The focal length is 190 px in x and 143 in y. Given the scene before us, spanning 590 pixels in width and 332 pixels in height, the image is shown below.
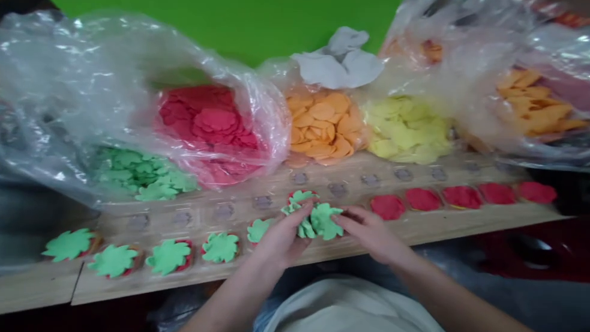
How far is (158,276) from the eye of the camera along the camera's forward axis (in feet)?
1.009

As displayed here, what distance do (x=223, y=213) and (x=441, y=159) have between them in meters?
0.540

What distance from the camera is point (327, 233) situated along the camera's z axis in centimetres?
29.6

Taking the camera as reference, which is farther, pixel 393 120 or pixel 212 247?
pixel 393 120

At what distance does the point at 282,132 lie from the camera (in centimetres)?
37.0

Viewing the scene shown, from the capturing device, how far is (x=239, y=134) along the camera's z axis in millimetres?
432

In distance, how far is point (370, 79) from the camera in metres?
0.416

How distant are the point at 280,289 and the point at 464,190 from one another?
1.702 feet

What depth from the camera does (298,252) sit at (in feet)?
0.857

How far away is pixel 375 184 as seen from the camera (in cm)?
43.7

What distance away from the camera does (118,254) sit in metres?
0.324

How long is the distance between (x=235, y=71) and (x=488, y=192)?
0.595 meters

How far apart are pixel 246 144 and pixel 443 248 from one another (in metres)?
1.264

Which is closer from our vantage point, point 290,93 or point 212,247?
point 212,247

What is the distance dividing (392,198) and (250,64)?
0.441m

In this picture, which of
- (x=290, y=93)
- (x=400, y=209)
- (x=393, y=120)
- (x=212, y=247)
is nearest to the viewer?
(x=212, y=247)

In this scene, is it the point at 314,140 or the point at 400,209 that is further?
the point at 314,140

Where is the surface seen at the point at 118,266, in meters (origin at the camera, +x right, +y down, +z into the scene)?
(-0.303, 0.229, 0.312)

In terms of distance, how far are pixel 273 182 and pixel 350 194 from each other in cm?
17.8

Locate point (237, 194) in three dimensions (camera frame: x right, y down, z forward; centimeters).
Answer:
(-12.2, 8.3, 39.9)

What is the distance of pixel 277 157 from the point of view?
367 mm

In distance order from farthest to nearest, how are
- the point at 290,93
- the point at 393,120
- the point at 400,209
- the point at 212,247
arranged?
the point at 393,120, the point at 290,93, the point at 400,209, the point at 212,247

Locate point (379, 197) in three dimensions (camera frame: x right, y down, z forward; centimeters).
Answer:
(17.6, 8.8, 38.7)
